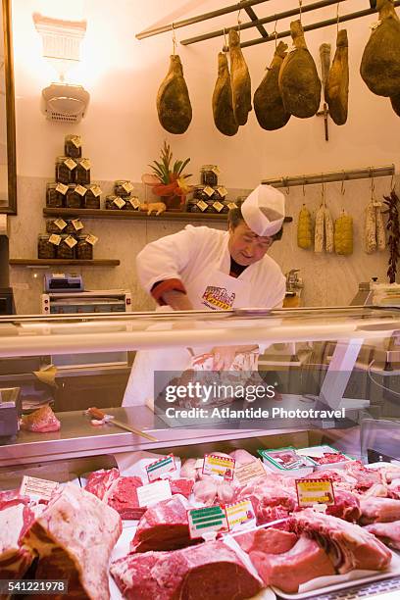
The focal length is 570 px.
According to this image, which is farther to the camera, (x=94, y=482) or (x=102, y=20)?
(x=102, y=20)

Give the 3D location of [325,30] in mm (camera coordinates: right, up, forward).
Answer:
(1203, 2569, 5422)

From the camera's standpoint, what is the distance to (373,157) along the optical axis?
5195mm

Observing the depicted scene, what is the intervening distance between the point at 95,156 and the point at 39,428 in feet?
12.8

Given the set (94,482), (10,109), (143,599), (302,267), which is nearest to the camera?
(143,599)

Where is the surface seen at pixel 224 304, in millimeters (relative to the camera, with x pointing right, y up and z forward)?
(114, -21, 2707)

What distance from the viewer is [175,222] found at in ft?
17.5

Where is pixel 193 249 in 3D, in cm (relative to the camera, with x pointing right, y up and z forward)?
(-3, 24, 272)

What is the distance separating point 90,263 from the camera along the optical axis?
15.8 feet

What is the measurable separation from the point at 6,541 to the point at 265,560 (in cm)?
52

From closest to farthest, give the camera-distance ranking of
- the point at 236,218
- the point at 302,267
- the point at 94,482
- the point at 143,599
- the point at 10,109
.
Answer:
the point at 143,599, the point at 94,482, the point at 236,218, the point at 10,109, the point at 302,267

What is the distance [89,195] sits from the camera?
15.9 ft

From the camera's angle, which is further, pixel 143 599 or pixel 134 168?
pixel 134 168

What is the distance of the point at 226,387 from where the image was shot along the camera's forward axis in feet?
4.98

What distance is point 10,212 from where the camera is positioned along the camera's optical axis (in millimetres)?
4699

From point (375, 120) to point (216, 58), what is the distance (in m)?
1.62

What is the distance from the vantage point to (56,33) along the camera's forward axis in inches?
174

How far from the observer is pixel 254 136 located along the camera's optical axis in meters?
5.65

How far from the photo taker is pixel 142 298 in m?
5.23

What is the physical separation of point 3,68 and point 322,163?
9.68 ft

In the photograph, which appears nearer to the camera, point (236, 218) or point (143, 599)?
point (143, 599)

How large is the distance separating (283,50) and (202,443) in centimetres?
276

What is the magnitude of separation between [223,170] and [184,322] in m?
4.36
